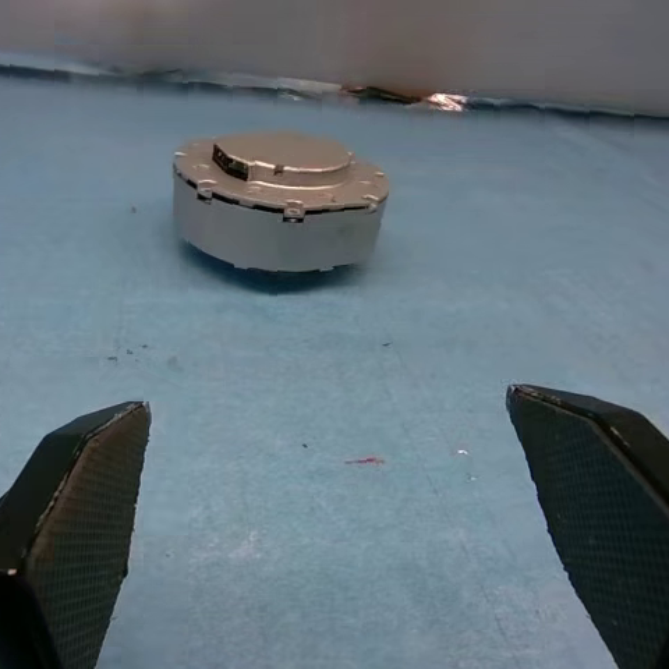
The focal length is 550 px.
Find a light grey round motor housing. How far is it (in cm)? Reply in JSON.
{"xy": [266, 201], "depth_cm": 21.0}
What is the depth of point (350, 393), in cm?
18.6
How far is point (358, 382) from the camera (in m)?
0.192
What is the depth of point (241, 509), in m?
0.144
